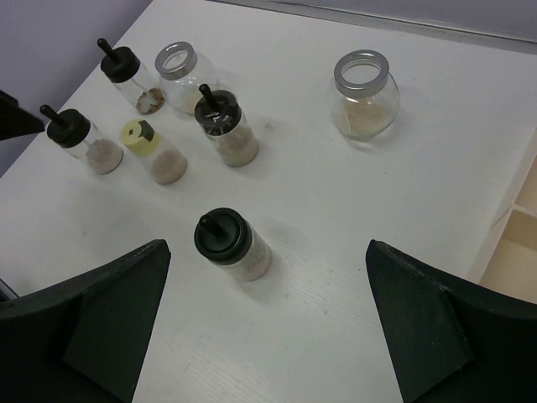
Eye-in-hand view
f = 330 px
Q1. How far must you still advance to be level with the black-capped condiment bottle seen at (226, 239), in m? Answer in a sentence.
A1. Along where the gripper points, the separation between its tips and the black-capped condiment bottle seen at (226, 239) is 0.119 m.

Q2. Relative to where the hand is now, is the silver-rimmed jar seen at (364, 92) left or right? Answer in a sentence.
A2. Relative to my fingers, the silver-rimmed jar seen at (364, 92) is on my right.

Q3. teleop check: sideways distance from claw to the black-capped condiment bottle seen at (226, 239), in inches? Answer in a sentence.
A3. Relative to the jaws, the side-to-side position of the black-capped condiment bottle seen at (226, 239) is 1.7 in to the left.

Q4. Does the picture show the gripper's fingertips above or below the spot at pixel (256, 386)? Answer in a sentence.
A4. In the picture, the gripper's fingertips are above the spot at pixel (256, 386).

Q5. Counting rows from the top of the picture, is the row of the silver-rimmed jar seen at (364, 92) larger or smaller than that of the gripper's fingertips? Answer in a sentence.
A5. The row number is smaller for the silver-rimmed jar seen at (364, 92).

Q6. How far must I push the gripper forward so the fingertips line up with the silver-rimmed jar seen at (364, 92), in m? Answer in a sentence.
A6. Along where the gripper points, the separation between its tips and the silver-rimmed jar seen at (364, 92) is 0.286 m.

